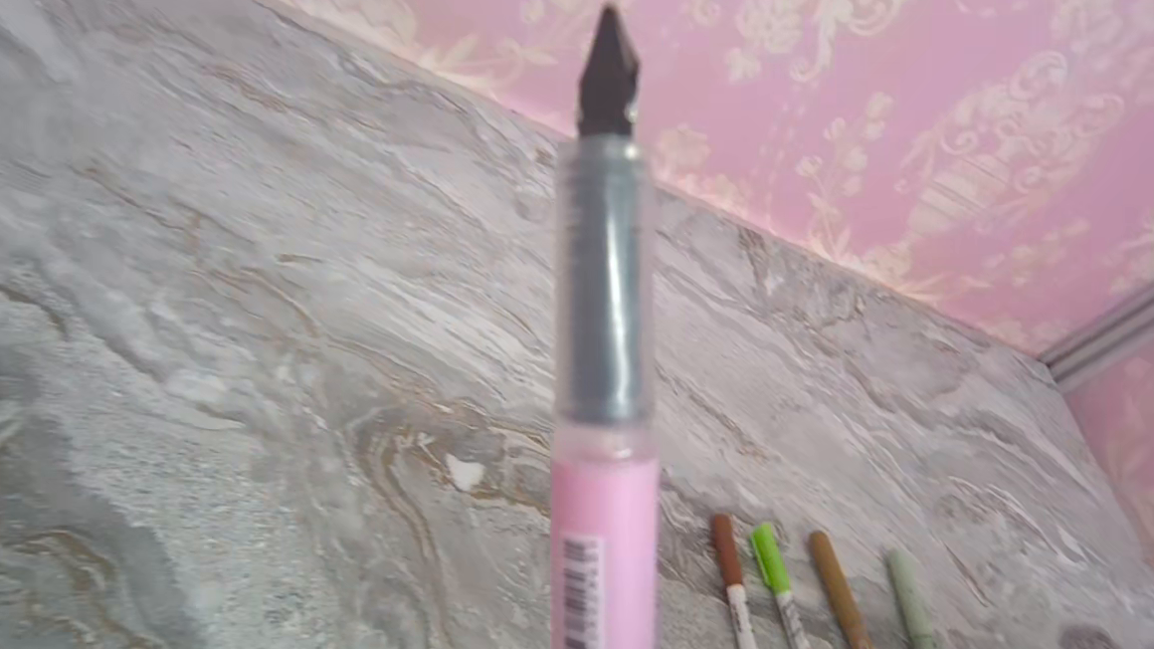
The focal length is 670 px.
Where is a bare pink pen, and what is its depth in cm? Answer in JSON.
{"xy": [597, 548], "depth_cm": 6.7}
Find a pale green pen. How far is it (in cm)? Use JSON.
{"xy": [922, 635], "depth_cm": 44.6}
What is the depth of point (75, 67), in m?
0.37
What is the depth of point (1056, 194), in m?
0.68
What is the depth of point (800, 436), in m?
0.51
